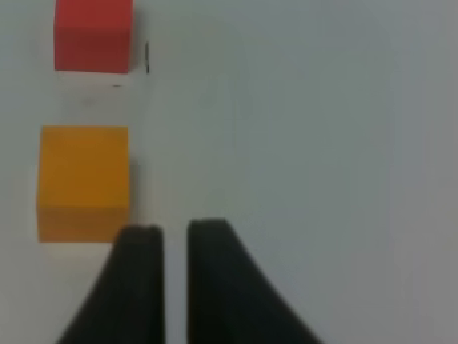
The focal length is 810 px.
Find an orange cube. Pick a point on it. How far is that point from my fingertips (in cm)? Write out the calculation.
Where the fingertips would meet: pixel (158, 262), depth ≈ 12.0 cm
Orange cube: pixel (83, 168), depth ≈ 35.9 cm
Ahead = object depth - fingertip depth = 35.9 - 12.0 = 23.9 cm
Right of the fingertips ≈ -2.8 cm
Down from the fingertips ≈ 1.8 cm
Straight-line distance = sqrt(ahead^2 + right^2 + down^2) = sqrt(23.9^2 + (-2.8)^2 + 1.8^2) = 24.1 cm
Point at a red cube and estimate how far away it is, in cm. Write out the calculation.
Position in the image: (92, 28)
Edges: (55, 18), (132, 22)
Size in the image = sqrt((132 - 55)^2 + (22 - 18)^2) = 77 px
Real size ≈ 3.9 cm
Distance from the camera = focal length * real size / size in the image = 810 * 3.9 / 77 = 41.0 cm
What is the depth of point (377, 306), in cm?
36.8
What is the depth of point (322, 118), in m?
0.43
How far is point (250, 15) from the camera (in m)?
0.47
